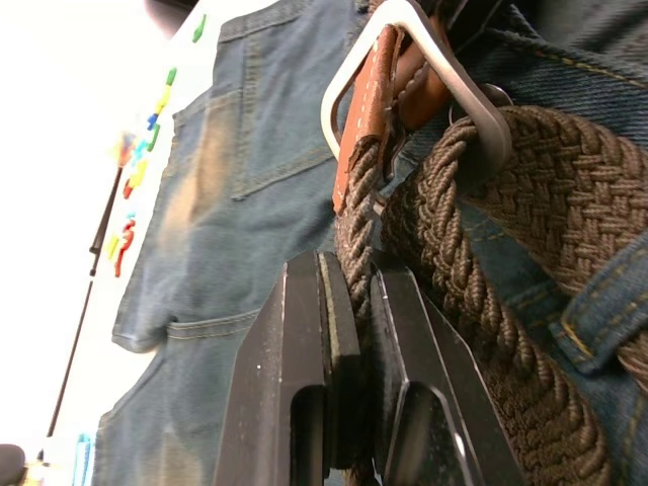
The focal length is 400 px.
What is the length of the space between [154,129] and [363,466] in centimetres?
65.9

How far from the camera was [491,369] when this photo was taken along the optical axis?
8.1 centimetres

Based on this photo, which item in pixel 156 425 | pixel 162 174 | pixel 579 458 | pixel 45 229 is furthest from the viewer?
pixel 45 229

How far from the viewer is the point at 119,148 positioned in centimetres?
66.7

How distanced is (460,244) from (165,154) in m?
0.525

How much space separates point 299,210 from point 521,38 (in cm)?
13.9

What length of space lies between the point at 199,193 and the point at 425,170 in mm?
281

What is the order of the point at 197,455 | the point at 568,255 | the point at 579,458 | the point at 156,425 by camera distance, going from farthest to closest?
1. the point at 156,425
2. the point at 197,455
3. the point at 568,255
4. the point at 579,458

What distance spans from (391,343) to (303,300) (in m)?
0.016

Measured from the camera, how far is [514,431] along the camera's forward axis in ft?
0.269

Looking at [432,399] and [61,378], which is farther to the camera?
[61,378]

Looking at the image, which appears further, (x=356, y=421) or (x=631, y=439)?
(x=631, y=439)

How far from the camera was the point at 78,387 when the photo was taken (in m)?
0.525

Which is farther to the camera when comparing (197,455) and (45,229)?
(45,229)

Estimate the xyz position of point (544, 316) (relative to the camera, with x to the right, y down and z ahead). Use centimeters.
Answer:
(6.4, 2.1, 11.3)

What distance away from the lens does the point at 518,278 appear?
12.1cm

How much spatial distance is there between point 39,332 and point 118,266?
16.7 centimetres

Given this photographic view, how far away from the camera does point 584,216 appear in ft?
0.323

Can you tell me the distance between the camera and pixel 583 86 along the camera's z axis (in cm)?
11.2

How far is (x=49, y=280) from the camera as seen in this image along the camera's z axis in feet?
1.963

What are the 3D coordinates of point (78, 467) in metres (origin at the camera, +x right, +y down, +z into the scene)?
(-0.236, 0.220, 0.384)

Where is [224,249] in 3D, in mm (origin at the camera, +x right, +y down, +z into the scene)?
(-67, 5, 276)

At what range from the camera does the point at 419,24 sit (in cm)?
9.1
